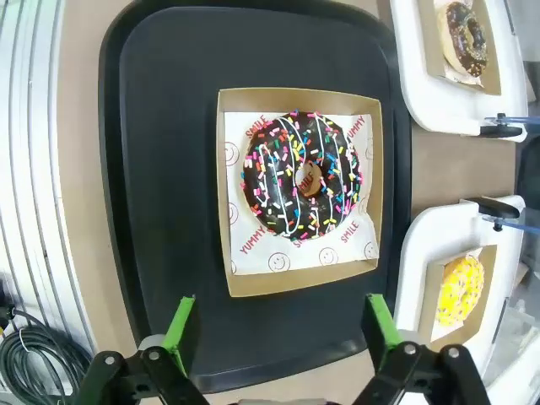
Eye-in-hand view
### How far does the black tray near <159, 168> lie from the point of view of this shot?
Approximately 18.9 cm.

### Say whether pixel <300, 101> sits closer to the lens than pixel <159, 378> does.
No.

### Distance of pixel <119, 77> relative to the black tray near <159, 168>?
Approximately 6.8 cm.

### depth of pixel <119, 77>
Approximately 17.3 cm.

### Find which of pixel <296, 26> and pixel <226, 370> lies farther from the camera.
Pixel <226, 370>.

### Depth comparison between pixel <302, 391> and pixel <214, 213>: which is farther?
Pixel <302, 391>.

